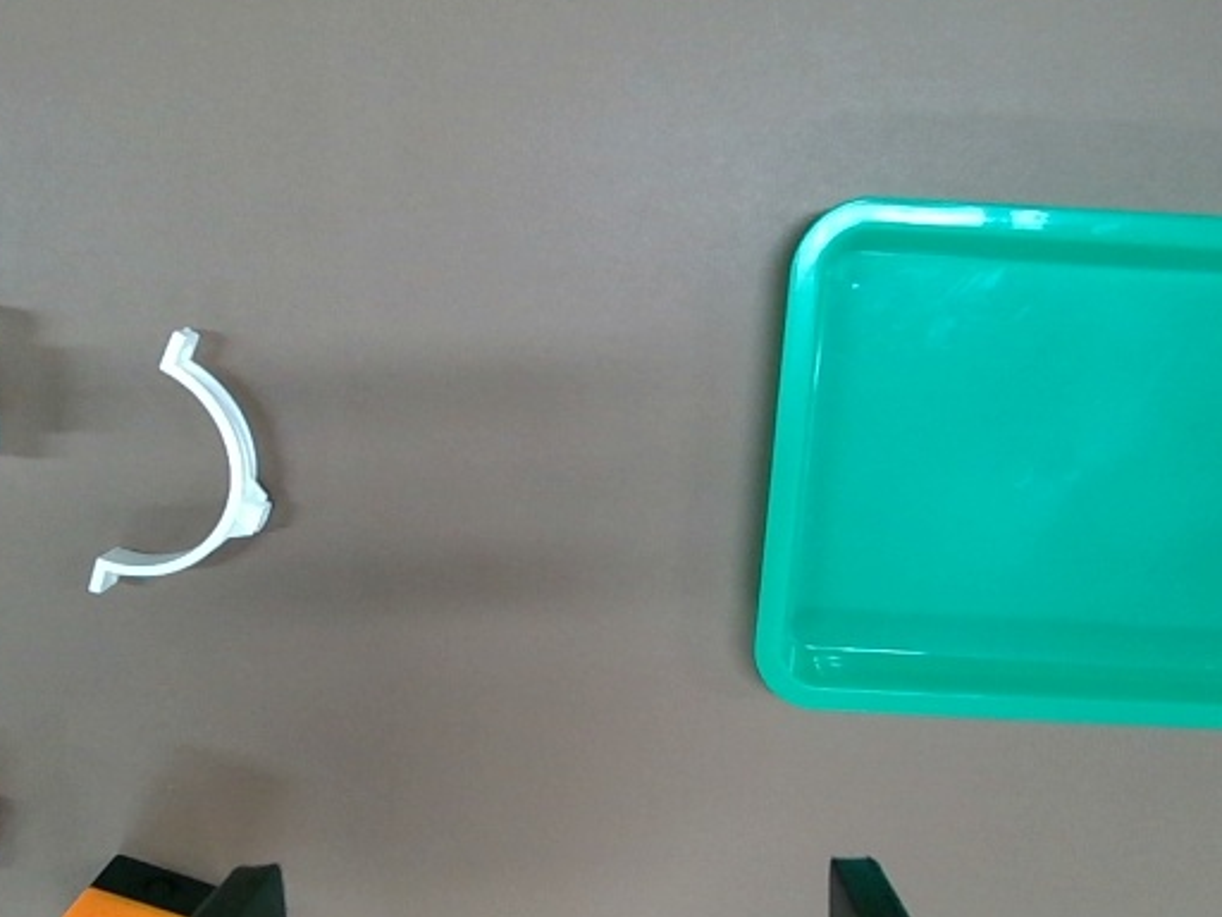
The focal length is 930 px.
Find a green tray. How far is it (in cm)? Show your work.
Location: (1077, 440)
Edges: (1062, 720), (1086, 212)
Size in pixels = sqrt((1086 - 1062)^2 + (720 - 212)^2) = 509 px
True size: about 26.7 cm
Depth = focal length * true size / size in pixels = 930 * 26.7 / 509 = 48.8 cm
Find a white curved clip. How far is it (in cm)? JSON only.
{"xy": [244, 514], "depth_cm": 49.2}
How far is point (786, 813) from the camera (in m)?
0.559
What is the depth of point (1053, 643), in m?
0.524
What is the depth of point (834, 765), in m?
0.550
